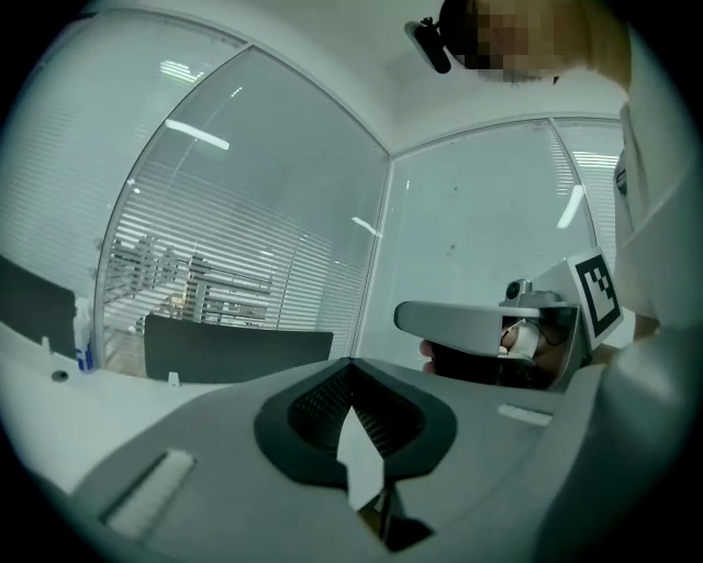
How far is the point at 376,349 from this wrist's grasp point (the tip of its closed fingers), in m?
0.89

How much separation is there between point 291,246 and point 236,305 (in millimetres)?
332

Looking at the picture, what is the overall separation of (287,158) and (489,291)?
1.07 m

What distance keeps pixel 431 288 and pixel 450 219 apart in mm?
387

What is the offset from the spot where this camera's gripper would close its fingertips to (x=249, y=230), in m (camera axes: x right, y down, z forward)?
(-0.410, -0.246, 0.466)

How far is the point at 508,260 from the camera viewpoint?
1.848ft

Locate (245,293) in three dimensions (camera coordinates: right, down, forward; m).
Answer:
(-0.418, 0.052, 0.581)

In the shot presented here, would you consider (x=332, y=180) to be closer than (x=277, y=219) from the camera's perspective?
No

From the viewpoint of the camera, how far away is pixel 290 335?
2.220 feet

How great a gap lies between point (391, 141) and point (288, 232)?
1.23 metres

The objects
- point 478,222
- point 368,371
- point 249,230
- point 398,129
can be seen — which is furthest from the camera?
point 398,129

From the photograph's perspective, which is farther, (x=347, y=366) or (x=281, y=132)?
(x=281, y=132)

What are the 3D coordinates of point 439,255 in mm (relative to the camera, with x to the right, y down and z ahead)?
(443, -123, 792)

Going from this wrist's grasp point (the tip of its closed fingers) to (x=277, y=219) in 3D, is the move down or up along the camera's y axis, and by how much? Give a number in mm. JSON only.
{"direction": "up", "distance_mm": 309}

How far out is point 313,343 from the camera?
0.76 meters

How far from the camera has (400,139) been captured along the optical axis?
1.15 metres

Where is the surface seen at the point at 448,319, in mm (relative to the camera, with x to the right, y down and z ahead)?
(64, 27, 101)

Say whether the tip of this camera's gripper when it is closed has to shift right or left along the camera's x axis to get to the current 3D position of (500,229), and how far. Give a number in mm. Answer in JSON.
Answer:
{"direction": "right", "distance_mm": 667}

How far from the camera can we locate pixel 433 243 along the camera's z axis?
82.9cm

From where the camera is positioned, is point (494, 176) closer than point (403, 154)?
Yes

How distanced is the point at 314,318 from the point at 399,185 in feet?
3.46

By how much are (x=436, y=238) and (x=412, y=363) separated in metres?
0.66

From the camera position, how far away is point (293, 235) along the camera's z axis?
2.321 feet

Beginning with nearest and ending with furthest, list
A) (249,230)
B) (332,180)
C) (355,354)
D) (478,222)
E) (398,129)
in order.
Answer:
(249,230), (478,222), (332,180), (355,354), (398,129)

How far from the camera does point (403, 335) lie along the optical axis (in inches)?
32.74

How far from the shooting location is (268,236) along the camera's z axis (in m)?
0.63

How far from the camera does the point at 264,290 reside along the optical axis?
0.63 m
